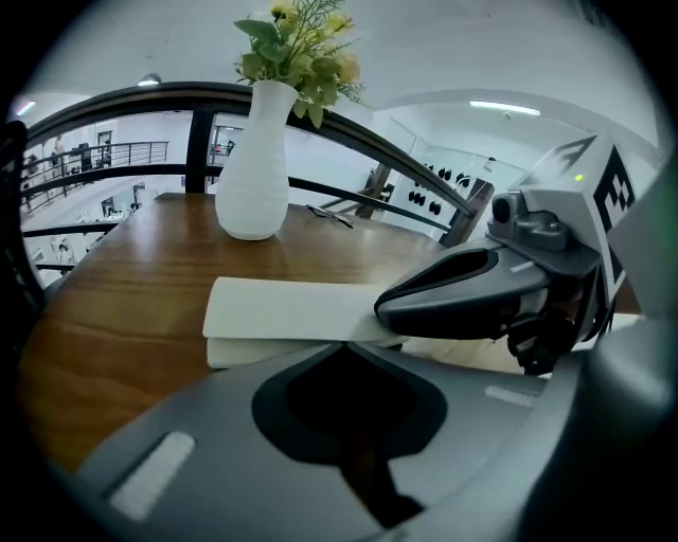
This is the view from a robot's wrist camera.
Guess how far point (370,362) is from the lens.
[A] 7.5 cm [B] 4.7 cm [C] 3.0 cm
[A] 7.5 cm
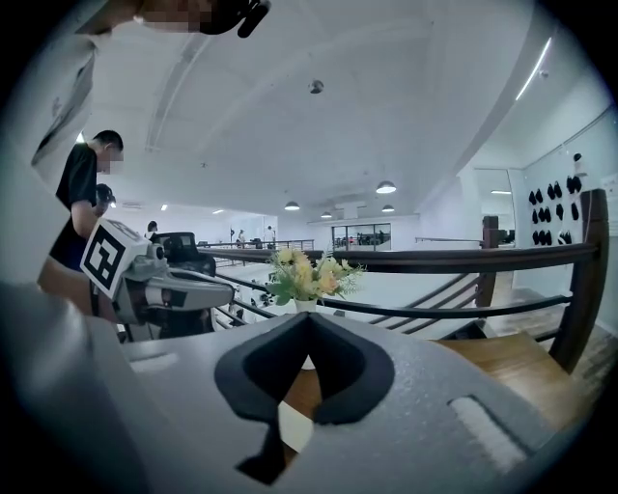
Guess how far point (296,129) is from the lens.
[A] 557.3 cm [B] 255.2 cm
[B] 255.2 cm
